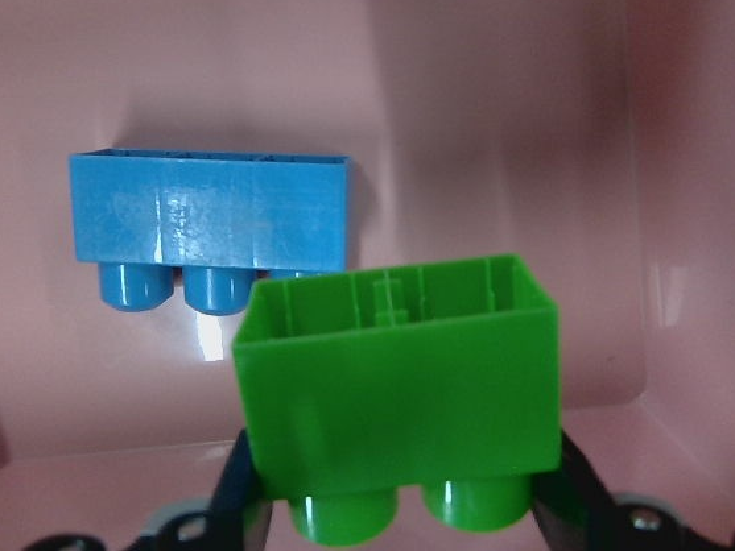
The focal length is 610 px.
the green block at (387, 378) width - 6.0 centimeters
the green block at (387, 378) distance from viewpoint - 11.6 centimeters
